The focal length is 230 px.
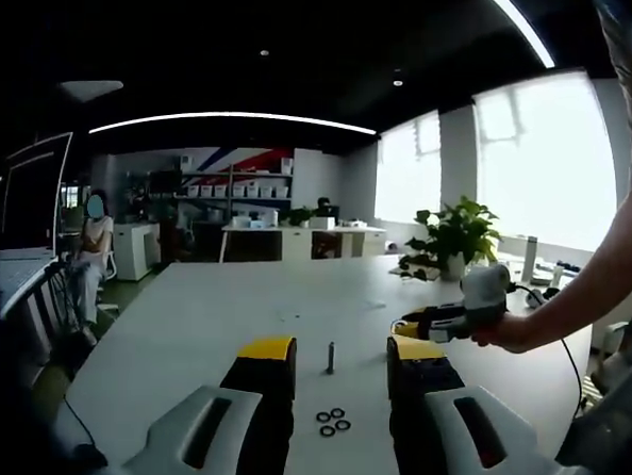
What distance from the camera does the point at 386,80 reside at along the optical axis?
2664 millimetres

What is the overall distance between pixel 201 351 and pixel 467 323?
43.3 centimetres

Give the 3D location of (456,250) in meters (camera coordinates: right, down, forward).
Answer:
(0.523, 0.050, 0.716)

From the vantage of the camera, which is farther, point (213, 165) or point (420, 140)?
point (213, 165)

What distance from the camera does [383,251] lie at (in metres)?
3.269

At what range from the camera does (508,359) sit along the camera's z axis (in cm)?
25.5

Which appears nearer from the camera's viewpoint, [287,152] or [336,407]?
[336,407]

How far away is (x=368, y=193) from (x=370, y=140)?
118.7 cm

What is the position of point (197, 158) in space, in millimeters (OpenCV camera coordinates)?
(-2632, -1709, 4196)

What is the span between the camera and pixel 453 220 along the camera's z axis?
2.597 ft

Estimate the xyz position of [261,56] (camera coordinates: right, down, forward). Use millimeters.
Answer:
(-815, -2426, 2241)

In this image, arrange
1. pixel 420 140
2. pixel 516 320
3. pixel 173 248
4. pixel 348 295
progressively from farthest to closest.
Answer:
1. pixel 173 248
2. pixel 420 140
3. pixel 348 295
4. pixel 516 320

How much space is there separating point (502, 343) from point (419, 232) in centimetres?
320.4

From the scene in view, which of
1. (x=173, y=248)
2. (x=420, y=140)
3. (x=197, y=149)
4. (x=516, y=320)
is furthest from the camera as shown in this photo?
(x=197, y=149)

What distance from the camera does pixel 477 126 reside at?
2.012 metres

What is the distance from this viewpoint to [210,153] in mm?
4288

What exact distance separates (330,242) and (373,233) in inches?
29.10

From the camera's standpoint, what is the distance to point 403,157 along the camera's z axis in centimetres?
349.6

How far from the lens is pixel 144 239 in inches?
106.05

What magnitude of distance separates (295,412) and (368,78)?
12.102 feet

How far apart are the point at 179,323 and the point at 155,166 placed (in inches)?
199.72

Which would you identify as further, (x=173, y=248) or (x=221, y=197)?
(x=221, y=197)

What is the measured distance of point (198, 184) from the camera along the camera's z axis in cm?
416.5
